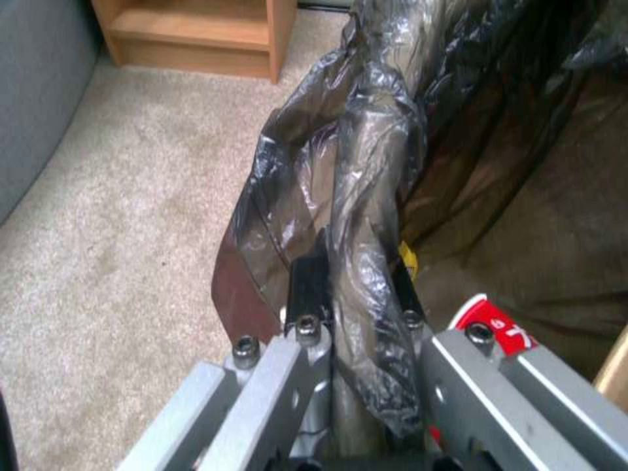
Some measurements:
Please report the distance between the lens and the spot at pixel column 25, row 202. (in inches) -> approx. 20.5 in
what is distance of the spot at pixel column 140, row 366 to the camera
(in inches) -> approx. 15.6 in
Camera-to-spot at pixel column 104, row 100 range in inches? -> approx. 26.1 in
